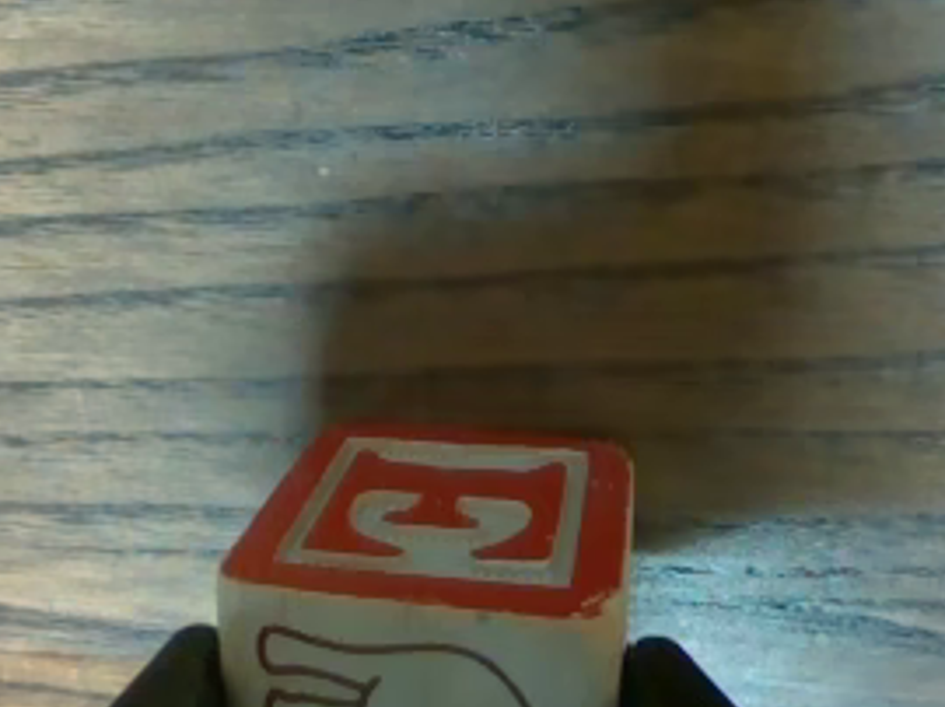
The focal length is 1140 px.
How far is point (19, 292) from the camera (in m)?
0.11
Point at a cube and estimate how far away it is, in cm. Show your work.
Position in the image: (425, 561)
Edges: (225, 670), (617, 670)
Apparent size = 617 − 225 = 392 px
True size ≈ 2.8 cm
Depth = focal length × true size ÷ apparent size = 1140 × 2.8 ÷ 392 = 8.1 cm
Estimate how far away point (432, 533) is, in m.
0.09
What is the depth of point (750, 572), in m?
0.11
